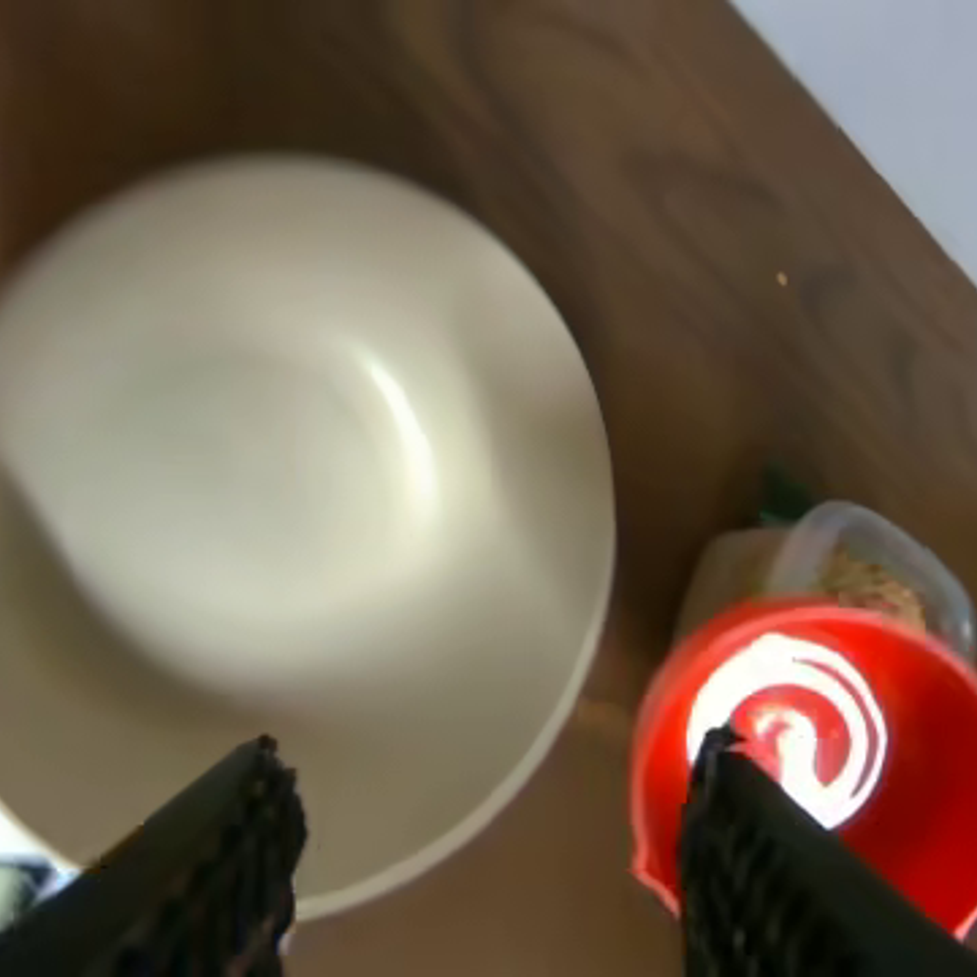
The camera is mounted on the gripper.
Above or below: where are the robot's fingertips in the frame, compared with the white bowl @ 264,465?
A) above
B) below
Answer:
B
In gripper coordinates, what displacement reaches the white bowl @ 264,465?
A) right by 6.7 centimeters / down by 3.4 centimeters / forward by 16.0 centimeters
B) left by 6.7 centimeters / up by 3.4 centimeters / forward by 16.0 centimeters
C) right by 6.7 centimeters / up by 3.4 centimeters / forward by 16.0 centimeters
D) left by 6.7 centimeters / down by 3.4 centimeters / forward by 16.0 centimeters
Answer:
D
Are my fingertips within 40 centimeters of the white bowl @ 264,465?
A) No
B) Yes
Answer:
B
